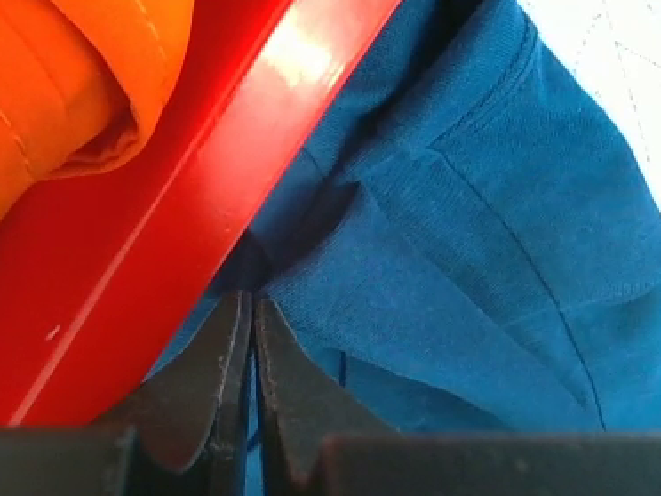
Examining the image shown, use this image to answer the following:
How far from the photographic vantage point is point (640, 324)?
0.220 metres

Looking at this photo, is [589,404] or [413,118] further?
[589,404]

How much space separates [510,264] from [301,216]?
6.2cm

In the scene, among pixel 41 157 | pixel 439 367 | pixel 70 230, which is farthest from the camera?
pixel 439 367

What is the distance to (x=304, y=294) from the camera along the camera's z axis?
15.8cm

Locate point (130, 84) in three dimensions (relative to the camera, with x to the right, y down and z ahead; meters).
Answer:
(-0.020, -0.017, 0.069)

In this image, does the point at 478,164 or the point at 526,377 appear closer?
the point at 478,164

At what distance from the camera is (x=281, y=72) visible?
0.080 metres

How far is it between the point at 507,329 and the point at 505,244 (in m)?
0.026

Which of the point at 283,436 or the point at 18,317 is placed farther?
the point at 18,317

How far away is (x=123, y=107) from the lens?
7.4cm

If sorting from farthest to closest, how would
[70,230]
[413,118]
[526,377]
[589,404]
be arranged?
[589,404], [526,377], [413,118], [70,230]

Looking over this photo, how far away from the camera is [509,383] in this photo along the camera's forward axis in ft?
0.660

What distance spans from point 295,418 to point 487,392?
0.125 metres

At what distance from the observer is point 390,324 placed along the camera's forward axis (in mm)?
170

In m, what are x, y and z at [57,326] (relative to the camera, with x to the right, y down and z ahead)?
(-0.036, 0.010, 0.088)

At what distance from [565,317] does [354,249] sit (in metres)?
0.075

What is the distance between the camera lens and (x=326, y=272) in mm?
160

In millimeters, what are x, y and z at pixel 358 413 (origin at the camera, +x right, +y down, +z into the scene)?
(3, 19, 84)

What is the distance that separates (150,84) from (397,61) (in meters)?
0.097

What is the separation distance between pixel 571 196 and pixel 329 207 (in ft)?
0.220

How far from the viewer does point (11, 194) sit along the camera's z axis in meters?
0.064

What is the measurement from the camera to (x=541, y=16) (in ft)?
0.600
